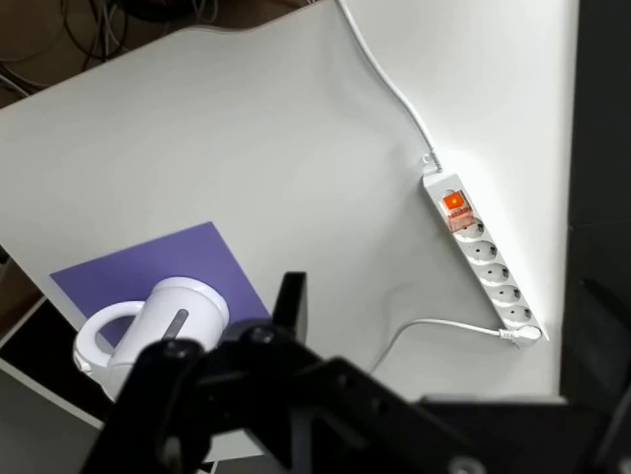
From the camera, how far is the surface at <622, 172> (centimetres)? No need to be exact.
About 59 centimetres.
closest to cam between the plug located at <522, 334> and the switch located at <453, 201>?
the switch
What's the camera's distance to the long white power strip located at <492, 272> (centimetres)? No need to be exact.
Somewhere near 67 centimetres.
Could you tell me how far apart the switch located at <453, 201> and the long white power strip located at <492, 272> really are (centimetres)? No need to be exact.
About 14 centimetres apart.
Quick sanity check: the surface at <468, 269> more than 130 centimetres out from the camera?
no
